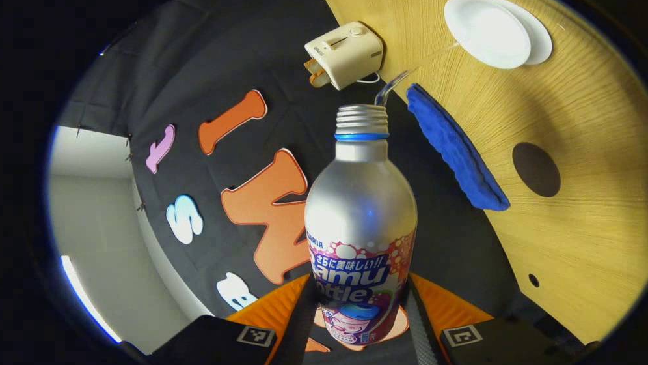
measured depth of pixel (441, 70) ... 10.2 inches.
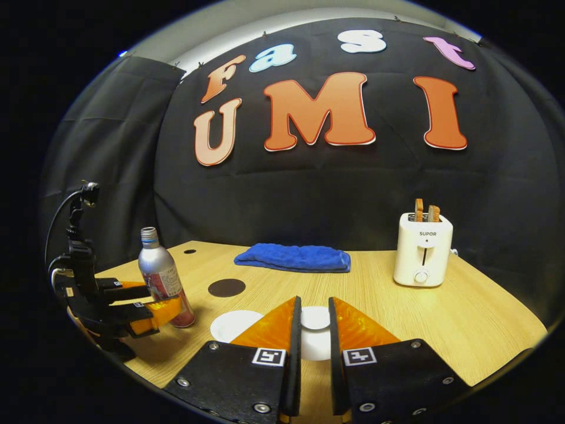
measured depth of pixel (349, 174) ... 21.4 inches.
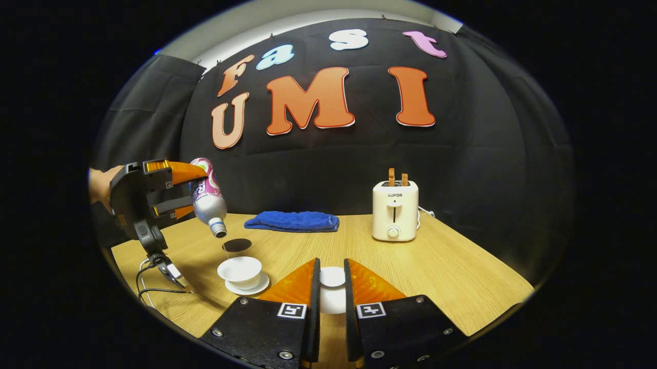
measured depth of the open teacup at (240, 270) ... 8.5 inches.
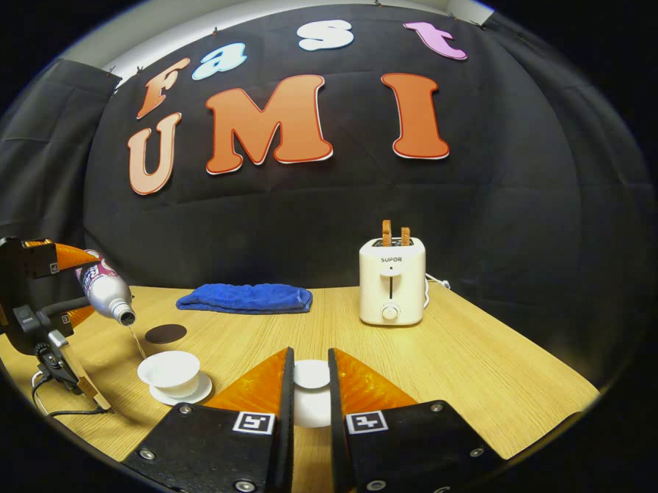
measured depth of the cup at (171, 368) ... 7.6 inches.
